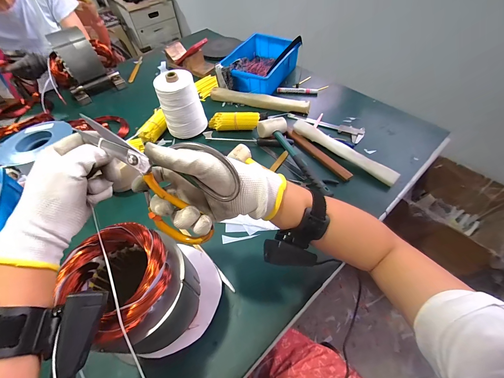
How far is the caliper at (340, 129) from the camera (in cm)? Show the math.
Edges: (288, 117), (365, 133)
True size across the view ~ 24.0 cm
Size in the image = sqrt((365 - 288)**2 + (133 - 117)**2) = 79 px
Focal length ~ 230 px
Depth = focal length * true size / size in the image = 230 * 24.0 / 79 = 69.9 cm
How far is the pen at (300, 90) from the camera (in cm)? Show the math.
Edges: (276, 89), (318, 91)
True size across the view ~ 14.6 cm
Size in the image = sqrt((318 - 276)**2 + (91 - 89)**2) = 42 px
Depth = focal length * true size / size in the image = 230 * 14.6 / 42 = 80.0 cm
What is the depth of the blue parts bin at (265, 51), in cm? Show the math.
Edges: (219, 64), (296, 64)
True size across the view ~ 28.1 cm
Size in the image = 296 - 219 = 77 px
Depth = focal length * true size / size in the image = 230 * 28.1 / 77 = 83.9 cm
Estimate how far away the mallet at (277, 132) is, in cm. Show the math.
Edges: (257, 125), (332, 193)
True size across the view ~ 26.1 cm
Size in the image = sqrt((332 - 257)**2 + (193 - 125)**2) = 101 px
Depth = focal length * true size / size in the image = 230 * 26.1 / 101 = 59.4 cm
